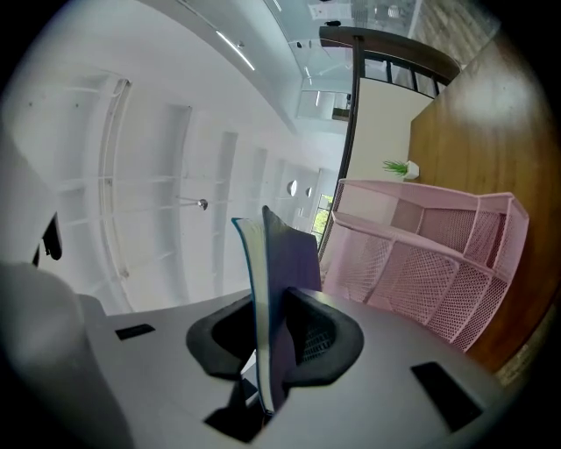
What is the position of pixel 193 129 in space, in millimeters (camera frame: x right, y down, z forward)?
(-1558, -1682, 1858)

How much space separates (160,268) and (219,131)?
3.15m

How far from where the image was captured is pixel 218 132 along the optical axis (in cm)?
242.7

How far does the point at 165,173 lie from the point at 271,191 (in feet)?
12.02

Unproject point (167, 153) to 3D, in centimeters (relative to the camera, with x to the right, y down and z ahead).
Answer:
(-191.3, -117.2, 172.5)

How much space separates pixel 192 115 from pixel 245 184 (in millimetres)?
2310

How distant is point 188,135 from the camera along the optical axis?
182.6 cm

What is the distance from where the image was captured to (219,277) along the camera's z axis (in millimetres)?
3936

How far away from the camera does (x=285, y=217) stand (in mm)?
6198

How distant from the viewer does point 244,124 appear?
92.97 inches

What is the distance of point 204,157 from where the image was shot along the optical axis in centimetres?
239.1

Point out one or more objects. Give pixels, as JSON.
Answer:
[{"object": "notebook", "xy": [280, 263]}]

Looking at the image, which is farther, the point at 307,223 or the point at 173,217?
the point at 307,223

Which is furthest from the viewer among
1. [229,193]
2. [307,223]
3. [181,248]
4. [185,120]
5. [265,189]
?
[307,223]

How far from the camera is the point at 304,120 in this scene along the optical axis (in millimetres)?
2749

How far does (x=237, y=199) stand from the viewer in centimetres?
372.7

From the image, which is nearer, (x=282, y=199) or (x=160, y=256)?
(x=160, y=256)

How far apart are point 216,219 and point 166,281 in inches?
76.06
